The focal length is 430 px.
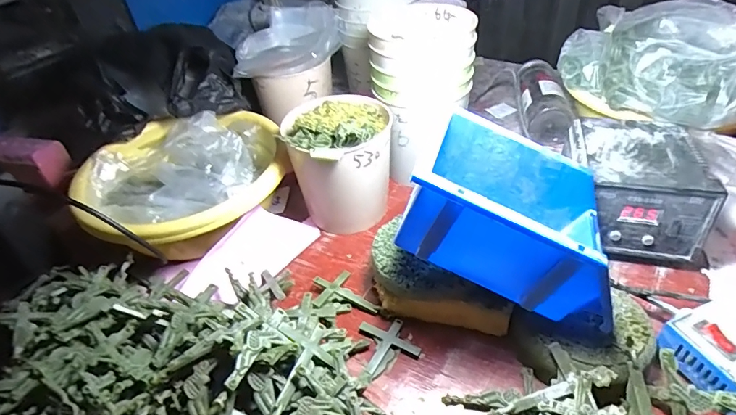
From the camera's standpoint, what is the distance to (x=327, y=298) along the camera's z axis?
0.41 meters

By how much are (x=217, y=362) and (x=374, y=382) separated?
129 mm

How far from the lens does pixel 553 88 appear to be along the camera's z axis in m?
0.59

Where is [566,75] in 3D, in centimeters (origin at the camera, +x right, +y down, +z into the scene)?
(25.0, -16.6, 54.5)

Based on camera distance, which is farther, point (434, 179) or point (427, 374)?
point (427, 374)

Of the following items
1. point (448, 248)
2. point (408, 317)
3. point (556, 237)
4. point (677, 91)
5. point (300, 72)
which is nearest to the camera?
point (556, 237)

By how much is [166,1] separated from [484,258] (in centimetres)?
72.0

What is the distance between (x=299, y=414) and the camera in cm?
30.2

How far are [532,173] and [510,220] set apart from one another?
11.2 centimetres

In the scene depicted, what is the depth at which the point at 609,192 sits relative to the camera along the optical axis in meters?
0.39

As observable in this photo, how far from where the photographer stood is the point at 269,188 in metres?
0.46

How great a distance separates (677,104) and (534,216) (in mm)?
200

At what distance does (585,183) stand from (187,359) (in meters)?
0.35

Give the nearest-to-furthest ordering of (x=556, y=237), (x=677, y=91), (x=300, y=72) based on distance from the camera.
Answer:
1. (x=556, y=237)
2. (x=677, y=91)
3. (x=300, y=72)

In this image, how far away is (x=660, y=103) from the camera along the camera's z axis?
449 millimetres

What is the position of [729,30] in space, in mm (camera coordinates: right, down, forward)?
(357, -175, 427)

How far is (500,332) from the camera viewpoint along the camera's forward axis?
375 millimetres

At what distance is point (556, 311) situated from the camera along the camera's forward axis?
327 mm

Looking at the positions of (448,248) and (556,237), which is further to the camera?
(448,248)

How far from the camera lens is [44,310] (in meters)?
0.39

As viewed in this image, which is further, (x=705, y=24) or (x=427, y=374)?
(x=705, y=24)

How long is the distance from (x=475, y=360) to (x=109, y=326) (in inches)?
12.21

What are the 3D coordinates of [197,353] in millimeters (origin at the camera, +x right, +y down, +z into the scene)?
(-121, 103, 307)
